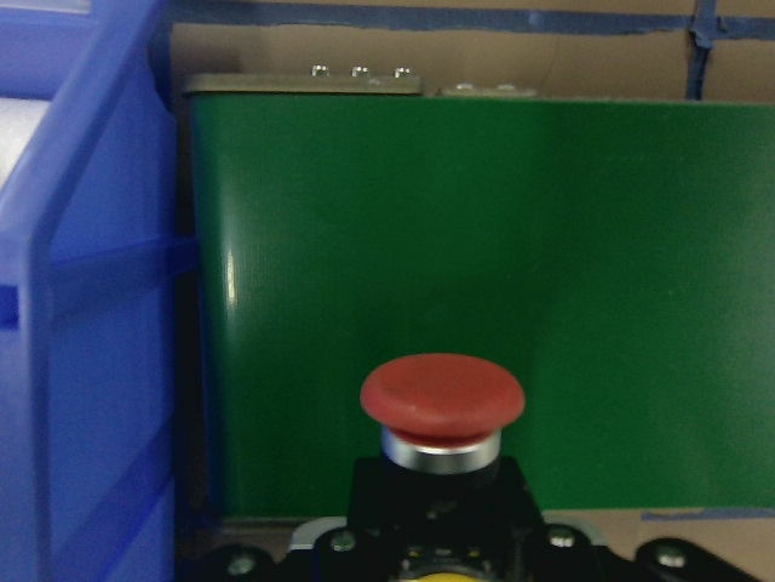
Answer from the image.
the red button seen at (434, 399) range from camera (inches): 5.3
